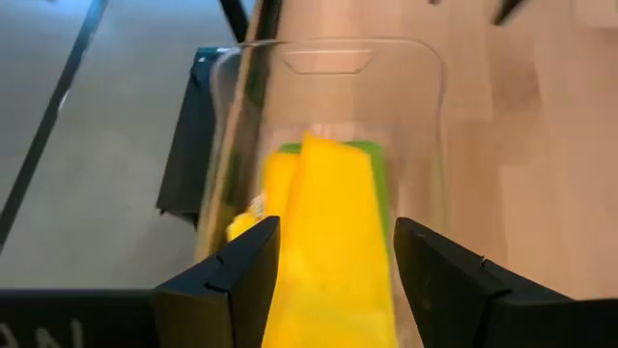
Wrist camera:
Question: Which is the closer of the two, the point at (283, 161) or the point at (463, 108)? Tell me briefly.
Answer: Should be the point at (283, 161).

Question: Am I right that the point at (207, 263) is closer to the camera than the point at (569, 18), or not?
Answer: Yep.

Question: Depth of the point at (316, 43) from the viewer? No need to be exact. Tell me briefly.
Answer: Depth: 0.36 m.

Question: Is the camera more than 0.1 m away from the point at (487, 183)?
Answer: Yep.

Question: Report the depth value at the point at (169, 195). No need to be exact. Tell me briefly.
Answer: 0.70 m or so.

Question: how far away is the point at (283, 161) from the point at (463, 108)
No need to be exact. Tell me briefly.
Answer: Roughly 0.20 m in a straight line.

